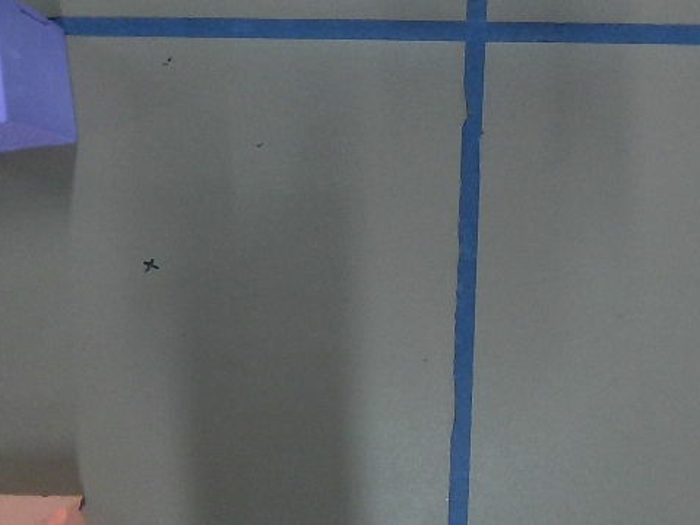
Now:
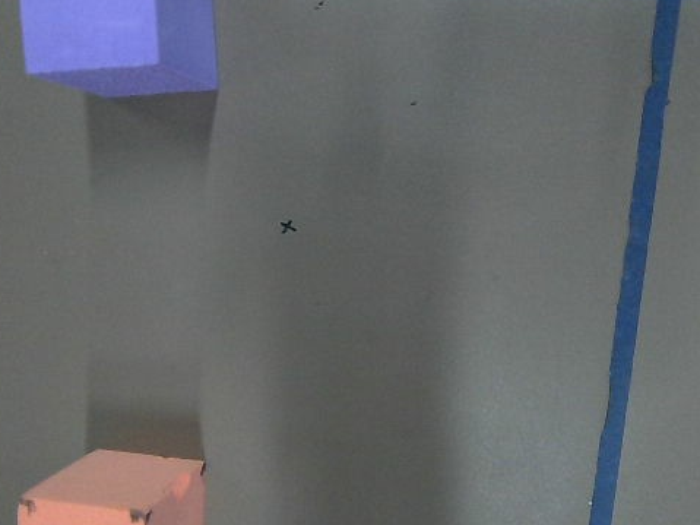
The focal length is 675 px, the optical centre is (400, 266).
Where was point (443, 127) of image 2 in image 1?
[288, 165]
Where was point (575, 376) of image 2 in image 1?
[423, 383]
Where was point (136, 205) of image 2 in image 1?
[4, 254]
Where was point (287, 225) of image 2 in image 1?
[149, 264]
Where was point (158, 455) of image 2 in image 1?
[37, 494]
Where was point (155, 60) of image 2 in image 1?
[3, 118]
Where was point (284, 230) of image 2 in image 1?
[147, 268]
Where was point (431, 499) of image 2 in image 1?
[303, 511]
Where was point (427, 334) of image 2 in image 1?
[287, 355]
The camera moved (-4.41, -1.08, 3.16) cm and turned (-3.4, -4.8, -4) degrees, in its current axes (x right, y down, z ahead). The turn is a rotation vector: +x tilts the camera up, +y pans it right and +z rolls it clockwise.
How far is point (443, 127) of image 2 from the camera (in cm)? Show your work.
Match in image 1: (288, 165)
Lens distortion: small
With the camera's turn undone = (288, 165) rotated by (3.4, 4.8, 4) degrees = (353, 119)
Shift in x = 353 − 443 = -90 px
Pixels from centre = 353 − 400 = -47 px
Depth = (focal length × move right − pixels from centre × move ahead) / shift = (675 × (-4.41) − (-47) × 3.16) / (-90) = (-2976.75 − (-148.52)) / (-90) = -2828.23 / (-90) = 31.4 cm
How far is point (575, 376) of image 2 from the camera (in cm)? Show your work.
Match in image 1: (423, 383)
Lens distortion: small
With the camera's turn undone = (423, 383) rotated by (3.4, 4.8, 4) degrees = (473, 346)
Shift in x = 473 − 575 = -102 px
Pixels from centre = 473 − 400 = 73 px
Depth = (focal length × move right − pixels from centre × move ahead) / shift = (675 × (-4.41) − 73 × 3.16) / (-102) = (-2976.75 − 230.68) / (-102) = -3207.43 / (-102) = 31.4 cm
